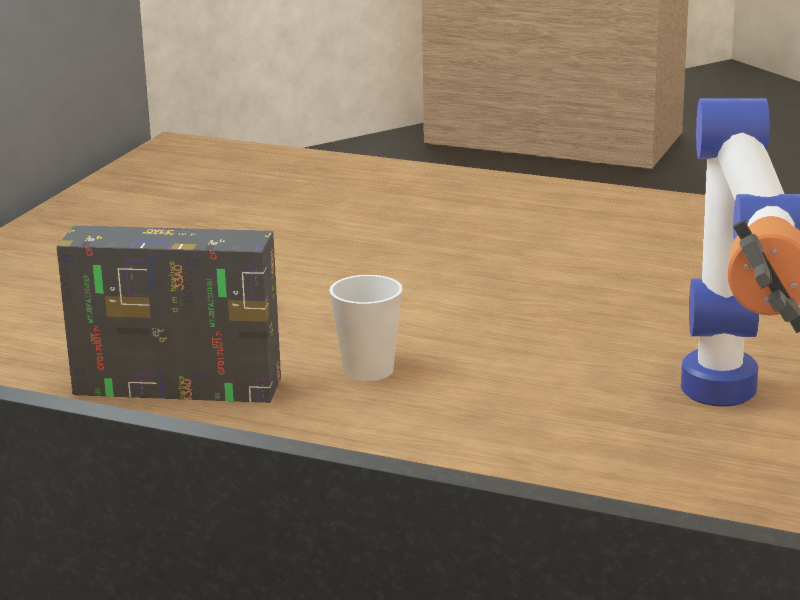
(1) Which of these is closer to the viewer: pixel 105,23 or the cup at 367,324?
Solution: the cup at 367,324
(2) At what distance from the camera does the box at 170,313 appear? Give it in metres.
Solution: 1.77 m
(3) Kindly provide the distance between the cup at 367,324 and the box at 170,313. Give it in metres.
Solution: 0.21 m
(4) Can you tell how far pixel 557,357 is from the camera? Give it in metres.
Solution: 1.89 m
